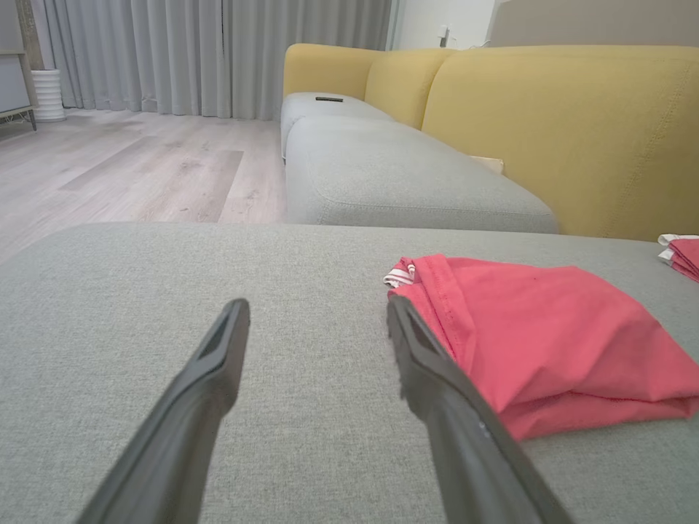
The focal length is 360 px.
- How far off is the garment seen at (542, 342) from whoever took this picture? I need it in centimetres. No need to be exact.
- approx. 24 centimetres
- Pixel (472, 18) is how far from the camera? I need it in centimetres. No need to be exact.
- approx. 191 centimetres
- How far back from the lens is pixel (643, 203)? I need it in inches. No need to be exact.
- approx. 29 inches
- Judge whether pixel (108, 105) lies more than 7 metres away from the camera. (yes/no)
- no
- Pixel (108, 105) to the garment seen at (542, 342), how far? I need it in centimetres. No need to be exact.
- approx. 422 centimetres
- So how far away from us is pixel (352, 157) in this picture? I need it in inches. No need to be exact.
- approx. 36 inches
